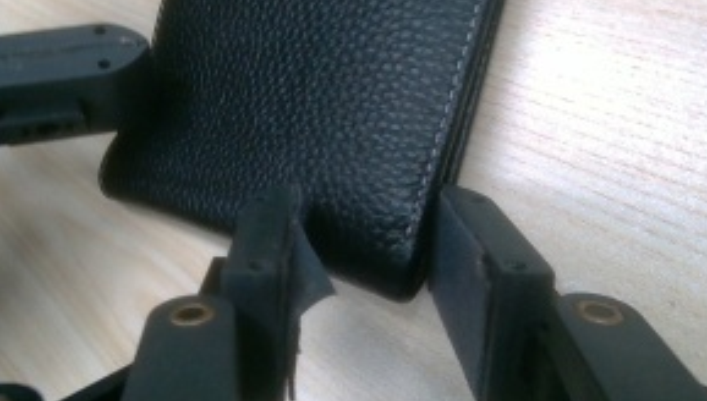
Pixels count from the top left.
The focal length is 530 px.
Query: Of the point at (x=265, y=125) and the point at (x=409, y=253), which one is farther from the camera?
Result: the point at (x=265, y=125)
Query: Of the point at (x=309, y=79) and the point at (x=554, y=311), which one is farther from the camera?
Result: the point at (x=309, y=79)
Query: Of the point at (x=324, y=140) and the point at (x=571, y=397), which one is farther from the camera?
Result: the point at (x=324, y=140)
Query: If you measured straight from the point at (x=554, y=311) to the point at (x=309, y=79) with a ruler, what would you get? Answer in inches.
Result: 3.4 in
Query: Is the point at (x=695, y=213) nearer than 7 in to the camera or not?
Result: yes
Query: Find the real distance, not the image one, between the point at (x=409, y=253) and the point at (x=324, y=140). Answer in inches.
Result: 1.4 in
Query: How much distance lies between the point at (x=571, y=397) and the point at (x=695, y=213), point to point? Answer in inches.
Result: 2.1 in
